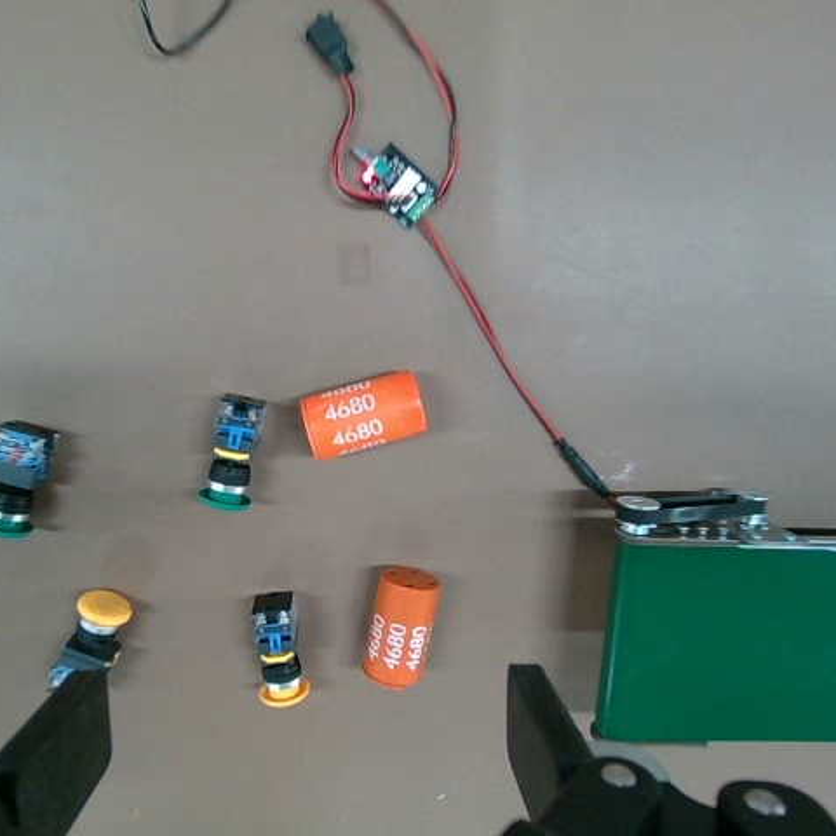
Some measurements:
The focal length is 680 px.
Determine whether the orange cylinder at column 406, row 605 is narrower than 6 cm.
yes

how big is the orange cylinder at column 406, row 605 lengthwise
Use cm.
around 8.8 cm

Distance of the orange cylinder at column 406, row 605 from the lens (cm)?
around 48.5 cm

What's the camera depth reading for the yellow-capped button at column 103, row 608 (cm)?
around 49.3 cm

